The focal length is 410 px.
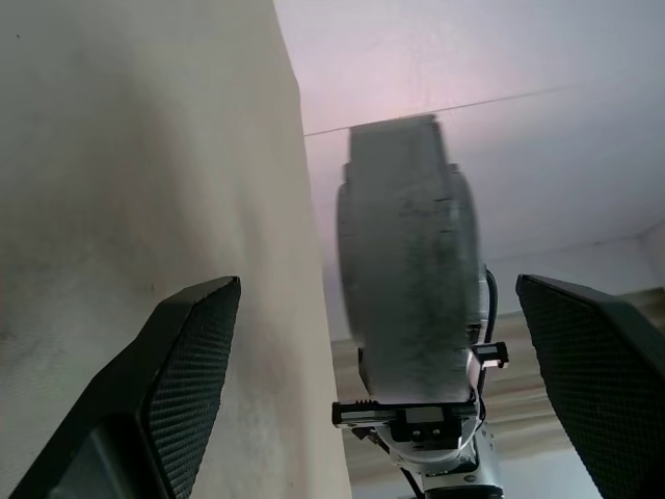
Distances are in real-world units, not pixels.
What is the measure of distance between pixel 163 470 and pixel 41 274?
76mm

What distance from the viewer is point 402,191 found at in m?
0.11

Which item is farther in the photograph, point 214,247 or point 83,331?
point 214,247

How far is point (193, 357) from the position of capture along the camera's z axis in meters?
0.07

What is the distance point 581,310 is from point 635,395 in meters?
0.02

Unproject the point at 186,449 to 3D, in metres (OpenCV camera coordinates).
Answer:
(-0.025, 0.034, 0.070)

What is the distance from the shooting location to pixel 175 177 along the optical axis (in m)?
0.21

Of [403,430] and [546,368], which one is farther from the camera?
[403,430]

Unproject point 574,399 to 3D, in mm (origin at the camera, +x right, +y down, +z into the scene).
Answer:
(47, 29, 80)

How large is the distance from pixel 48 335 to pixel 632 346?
13.1 cm

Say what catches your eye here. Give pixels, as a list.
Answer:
- housing (411, 292)

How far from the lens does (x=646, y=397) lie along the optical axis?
2.40 inches

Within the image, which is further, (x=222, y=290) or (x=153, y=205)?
(x=153, y=205)

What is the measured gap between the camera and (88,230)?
0.13 metres

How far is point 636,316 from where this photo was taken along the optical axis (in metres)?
0.07

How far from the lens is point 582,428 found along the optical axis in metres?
0.08

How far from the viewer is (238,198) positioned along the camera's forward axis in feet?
1.04

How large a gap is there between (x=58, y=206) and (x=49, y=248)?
0.048 feet
